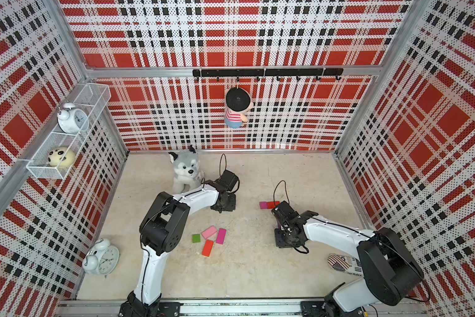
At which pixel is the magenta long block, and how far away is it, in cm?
(221, 235), 93.4 cm
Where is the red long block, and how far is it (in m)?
(208, 245), 0.901 m
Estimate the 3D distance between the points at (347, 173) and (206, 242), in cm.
83.4
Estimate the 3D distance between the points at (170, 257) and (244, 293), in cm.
31.0
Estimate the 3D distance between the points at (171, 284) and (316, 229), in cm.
55.4
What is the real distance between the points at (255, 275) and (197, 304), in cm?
22.7
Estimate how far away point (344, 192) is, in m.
1.073
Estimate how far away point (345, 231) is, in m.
0.536
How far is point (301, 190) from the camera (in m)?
1.087
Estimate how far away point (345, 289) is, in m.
0.596
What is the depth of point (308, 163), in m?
1.194
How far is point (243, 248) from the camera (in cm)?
90.1
